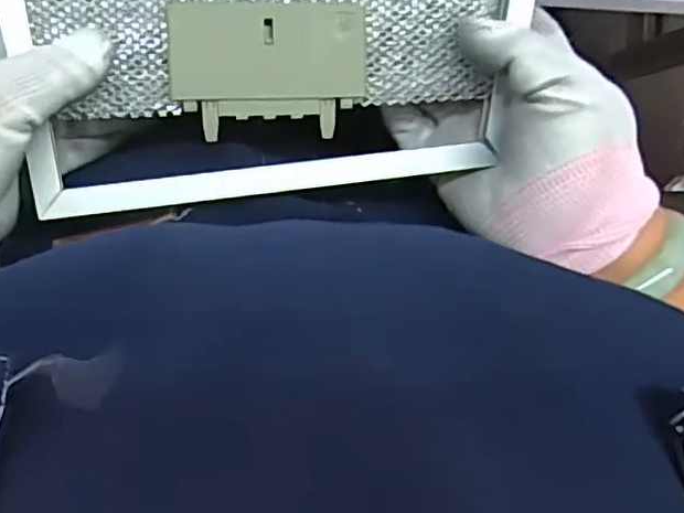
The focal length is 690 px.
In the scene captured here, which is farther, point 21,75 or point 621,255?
point 621,255

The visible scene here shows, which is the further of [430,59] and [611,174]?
[430,59]

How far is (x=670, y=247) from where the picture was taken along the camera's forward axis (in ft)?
0.973

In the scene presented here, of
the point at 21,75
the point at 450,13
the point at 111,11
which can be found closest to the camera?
the point at 21,75

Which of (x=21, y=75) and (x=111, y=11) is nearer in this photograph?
(x=21, y=75)

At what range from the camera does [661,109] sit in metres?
1.238

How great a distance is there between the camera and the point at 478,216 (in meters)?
0.317

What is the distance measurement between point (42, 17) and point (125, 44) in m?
0.035

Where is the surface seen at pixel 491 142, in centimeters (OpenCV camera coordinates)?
(6.4, -5.1, 32.0)

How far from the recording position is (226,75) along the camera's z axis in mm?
291

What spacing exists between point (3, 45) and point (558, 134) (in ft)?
0.726

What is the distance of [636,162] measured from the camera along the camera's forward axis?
0.296m

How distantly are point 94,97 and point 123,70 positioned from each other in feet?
0.056

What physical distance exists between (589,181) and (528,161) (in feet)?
0.078

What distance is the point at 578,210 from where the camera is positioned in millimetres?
287

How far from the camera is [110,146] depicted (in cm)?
32.1

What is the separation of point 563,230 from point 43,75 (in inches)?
8.29

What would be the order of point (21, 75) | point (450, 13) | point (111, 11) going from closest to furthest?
point (21, 75) → point (111, 11) → point (450, 13)

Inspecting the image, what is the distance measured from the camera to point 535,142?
0.288 meters

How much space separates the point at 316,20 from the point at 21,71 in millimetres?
126

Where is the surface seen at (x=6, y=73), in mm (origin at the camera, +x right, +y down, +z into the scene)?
(-122, -66, 234)

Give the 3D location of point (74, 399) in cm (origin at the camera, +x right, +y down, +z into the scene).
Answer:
(-5.0, 2.7, 12.2)

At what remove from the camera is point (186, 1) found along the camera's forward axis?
28.5cm
